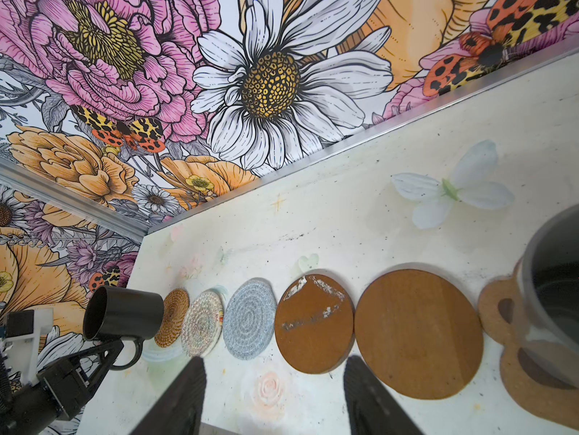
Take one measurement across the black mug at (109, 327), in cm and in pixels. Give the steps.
Physical size ≈ 11.6 cm
Opposite edges: (83, 323), (154, 334)
Size in the image = √((154 - 83)² + (334 - 323)²) = 72 px
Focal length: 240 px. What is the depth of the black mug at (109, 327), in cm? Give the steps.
Depth = focal length × physical size / size in the image = 240 × 11.6 / 72 = 38.7 cm
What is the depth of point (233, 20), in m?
0.293
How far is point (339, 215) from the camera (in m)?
0.351
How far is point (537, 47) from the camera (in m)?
0.291
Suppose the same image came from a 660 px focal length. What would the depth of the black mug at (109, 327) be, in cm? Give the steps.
Depth = focal length × physical size / size in the image = 660 × 11.6 / 72 = 106.3 cm
